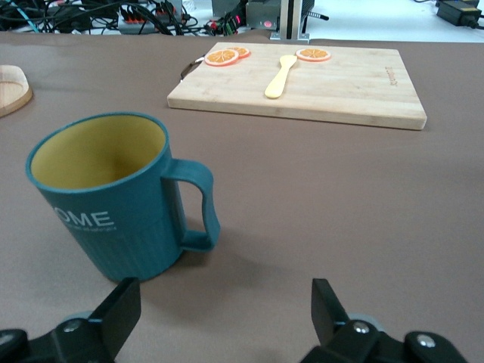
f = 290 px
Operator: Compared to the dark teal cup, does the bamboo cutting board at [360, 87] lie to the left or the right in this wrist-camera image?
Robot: Right
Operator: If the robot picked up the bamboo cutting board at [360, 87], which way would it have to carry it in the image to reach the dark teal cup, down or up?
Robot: Down
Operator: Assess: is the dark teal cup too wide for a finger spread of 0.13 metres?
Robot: No
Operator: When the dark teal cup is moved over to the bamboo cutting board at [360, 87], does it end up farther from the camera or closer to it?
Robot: Farther
